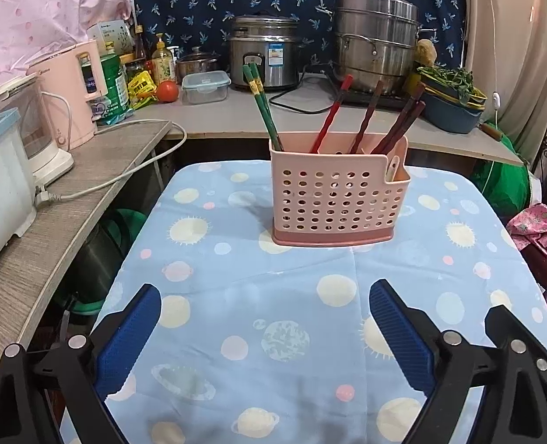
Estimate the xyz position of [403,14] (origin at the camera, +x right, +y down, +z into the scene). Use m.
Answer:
(0.375, -0.572, 0.519)

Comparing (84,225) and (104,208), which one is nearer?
(84,225)

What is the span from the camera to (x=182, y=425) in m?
0.200

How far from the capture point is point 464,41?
719 mm

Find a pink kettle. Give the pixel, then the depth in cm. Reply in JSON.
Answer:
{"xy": [74, 92], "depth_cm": 44.2}

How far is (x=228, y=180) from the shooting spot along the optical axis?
0.509m

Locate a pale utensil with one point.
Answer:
(393,168)

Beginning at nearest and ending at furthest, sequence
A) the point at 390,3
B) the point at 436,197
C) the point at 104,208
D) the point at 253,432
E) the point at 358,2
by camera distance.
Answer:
the point at 253,432 → the point at 104,208 → the point at 436,197 → the point at 390,3 → the point at 358,2

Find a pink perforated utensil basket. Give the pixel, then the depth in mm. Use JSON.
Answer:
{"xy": [334, 197], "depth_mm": 326}

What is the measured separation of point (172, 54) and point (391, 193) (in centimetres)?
96.3

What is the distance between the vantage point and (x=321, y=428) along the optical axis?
20.3 cm

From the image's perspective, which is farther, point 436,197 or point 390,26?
point 390,26

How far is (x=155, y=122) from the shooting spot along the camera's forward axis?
584 millimetres

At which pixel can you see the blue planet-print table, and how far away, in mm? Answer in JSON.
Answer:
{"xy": [289, 342], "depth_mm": 277}

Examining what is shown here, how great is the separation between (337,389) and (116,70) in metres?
0.854

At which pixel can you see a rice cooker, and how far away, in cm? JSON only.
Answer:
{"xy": [264, 51], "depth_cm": 70.5}

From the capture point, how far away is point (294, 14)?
2.735 ft

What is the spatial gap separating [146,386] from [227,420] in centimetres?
9.4

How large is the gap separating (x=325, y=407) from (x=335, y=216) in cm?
23.4

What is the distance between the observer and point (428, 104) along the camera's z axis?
0.664 metres

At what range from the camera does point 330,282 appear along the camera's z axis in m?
0.333

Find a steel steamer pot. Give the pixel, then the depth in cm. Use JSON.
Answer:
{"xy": [375, 40], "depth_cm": 58.4}

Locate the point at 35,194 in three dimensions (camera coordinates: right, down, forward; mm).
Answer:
(-399, -39, 319)
